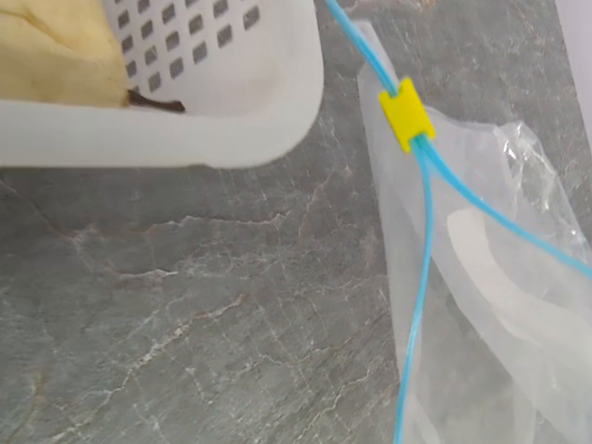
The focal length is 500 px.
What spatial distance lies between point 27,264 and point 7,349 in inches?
1.19

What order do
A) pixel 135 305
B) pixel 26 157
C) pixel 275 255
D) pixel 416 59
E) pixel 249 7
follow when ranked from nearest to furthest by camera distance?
1. pixel 26 157
2. pixel 249 7
3. pixel 135 305
4. pixel 275 255
5. pixel 416 59

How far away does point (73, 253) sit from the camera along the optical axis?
0.731 feet

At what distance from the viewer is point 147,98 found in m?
0.219

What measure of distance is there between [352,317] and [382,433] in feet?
0.215

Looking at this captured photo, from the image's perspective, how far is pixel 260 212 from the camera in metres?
0.274

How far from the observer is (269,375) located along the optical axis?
0.835 feet

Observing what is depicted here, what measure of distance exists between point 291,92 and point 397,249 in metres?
0.178

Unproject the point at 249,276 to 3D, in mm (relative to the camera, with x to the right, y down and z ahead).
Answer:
(-21, 27, 262)

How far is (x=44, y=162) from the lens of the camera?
0.418ft

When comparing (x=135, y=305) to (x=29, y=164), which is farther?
(x=135, y=305)

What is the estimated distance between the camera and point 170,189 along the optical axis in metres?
0.251

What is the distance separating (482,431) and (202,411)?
198mm

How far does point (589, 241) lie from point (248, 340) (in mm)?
409

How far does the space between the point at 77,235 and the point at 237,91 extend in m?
0.090

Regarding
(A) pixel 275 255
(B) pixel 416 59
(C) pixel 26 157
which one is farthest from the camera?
(B) pixel 416 59

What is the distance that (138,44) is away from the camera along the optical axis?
222mm

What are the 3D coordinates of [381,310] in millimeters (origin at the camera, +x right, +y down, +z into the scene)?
(55, 51, 303)

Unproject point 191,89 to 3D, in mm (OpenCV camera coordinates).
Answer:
(-37, -46, 205)

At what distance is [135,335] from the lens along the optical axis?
0.227m

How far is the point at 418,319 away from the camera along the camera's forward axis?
1.012ft

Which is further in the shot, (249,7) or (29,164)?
(249,7)

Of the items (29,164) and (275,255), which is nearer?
(29,164)
